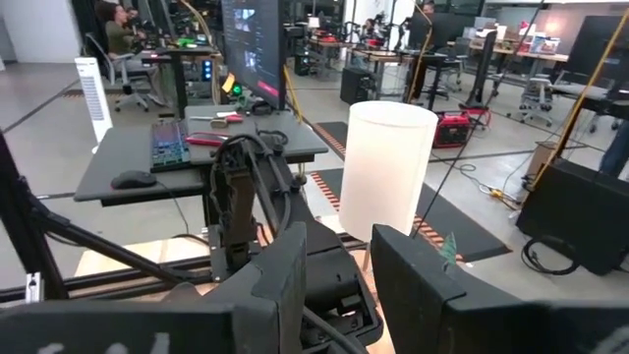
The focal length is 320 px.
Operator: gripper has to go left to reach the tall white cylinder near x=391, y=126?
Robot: no
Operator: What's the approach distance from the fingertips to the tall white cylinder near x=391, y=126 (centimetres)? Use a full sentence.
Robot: Counting only the direction the gripper points, the tall white cylinder near x=391, y=126 is ahead of the jaw tips by 42.7 cm.
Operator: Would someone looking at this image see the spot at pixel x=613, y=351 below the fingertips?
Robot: Yes.
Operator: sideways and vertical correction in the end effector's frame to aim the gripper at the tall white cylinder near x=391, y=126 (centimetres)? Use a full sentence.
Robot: Move the gripper 12.0 cm to the right and 4.7 cm down.
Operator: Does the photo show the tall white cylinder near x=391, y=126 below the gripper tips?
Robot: No.
